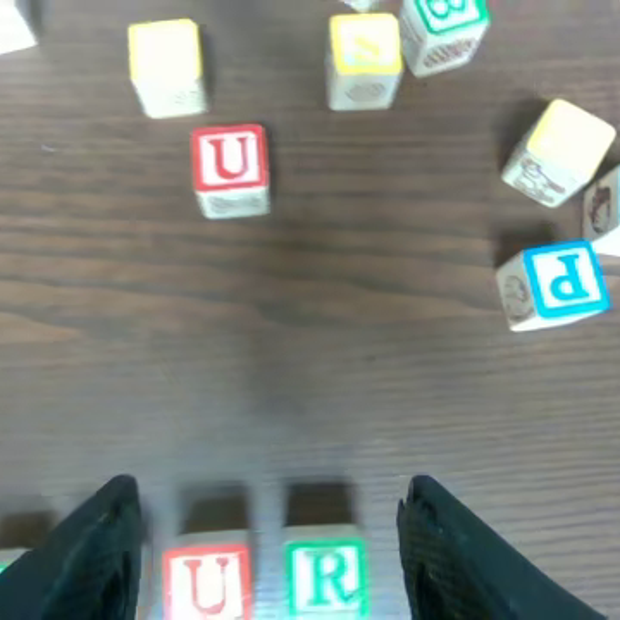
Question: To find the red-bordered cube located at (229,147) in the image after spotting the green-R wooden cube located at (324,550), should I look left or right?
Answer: left

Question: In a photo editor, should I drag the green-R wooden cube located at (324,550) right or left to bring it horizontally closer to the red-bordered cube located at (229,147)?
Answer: left

